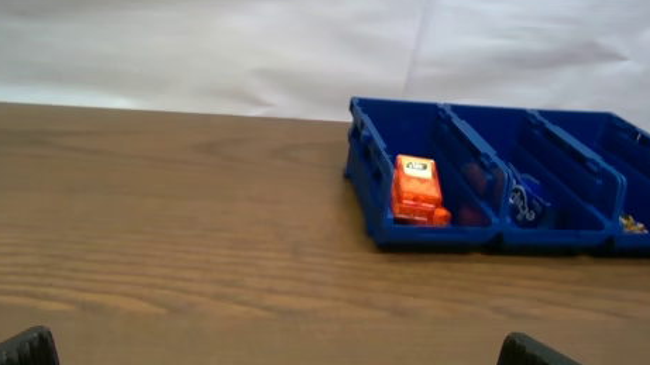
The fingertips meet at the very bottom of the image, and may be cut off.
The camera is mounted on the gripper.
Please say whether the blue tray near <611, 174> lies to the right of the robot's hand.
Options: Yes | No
Yes
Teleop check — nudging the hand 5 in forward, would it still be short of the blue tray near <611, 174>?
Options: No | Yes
Yes
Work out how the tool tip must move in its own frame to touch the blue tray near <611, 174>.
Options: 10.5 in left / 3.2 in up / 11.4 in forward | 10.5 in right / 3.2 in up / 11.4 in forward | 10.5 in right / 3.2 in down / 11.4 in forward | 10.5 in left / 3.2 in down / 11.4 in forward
10.5 in right / 3.2 in down / 11.4 in forward
